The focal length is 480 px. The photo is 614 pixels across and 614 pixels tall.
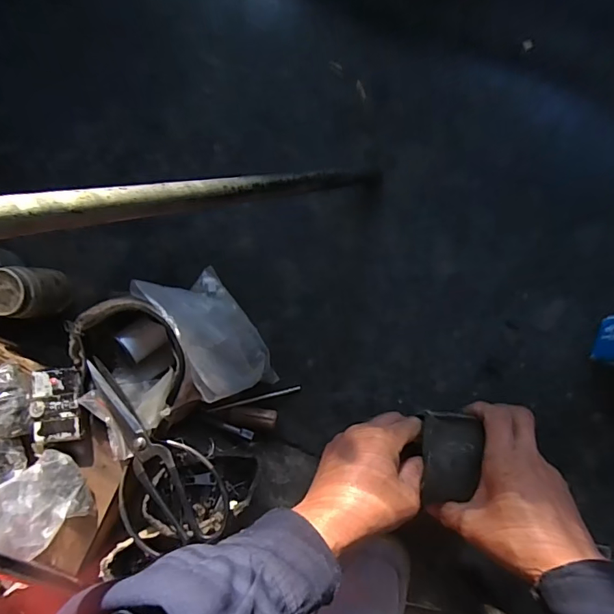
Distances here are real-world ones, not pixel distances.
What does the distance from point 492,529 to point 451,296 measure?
0.23 metres

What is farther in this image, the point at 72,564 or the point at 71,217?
the point at 72,564

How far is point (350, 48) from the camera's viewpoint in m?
0.53

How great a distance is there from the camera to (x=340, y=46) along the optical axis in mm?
528

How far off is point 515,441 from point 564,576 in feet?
0.35

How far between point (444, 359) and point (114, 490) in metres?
0.36

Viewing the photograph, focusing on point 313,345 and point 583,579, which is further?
point 313,345

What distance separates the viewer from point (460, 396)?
19.51 inches

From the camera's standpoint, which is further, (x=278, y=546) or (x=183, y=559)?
(x=278, y=546)

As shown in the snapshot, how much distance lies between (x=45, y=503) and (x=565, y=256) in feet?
1.82

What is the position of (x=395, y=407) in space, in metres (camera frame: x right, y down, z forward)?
(0.089, 0.106, 0.494)

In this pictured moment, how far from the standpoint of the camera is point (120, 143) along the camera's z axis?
0.54m

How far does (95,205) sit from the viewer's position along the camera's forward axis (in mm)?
222

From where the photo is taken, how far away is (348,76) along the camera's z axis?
1.725ft

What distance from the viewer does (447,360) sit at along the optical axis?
50.3 centimetres

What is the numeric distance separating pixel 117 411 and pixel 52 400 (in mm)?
66

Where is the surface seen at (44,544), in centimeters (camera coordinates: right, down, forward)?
(-23.7, 21.5, 39.1)

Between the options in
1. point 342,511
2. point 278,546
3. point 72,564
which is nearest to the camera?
point 278,546

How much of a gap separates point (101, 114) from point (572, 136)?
48.7 cm

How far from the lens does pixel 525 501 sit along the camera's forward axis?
37.3 centimetres

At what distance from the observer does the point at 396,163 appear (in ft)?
1.69

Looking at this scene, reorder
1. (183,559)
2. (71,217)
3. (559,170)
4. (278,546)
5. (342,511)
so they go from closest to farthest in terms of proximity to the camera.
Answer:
1. (71,217)
2. (183,559)
3. (278,546)
4. (342,511)
5. (559,170)

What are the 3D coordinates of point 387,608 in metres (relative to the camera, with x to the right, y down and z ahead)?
(0.076, 0.285, 0.428)
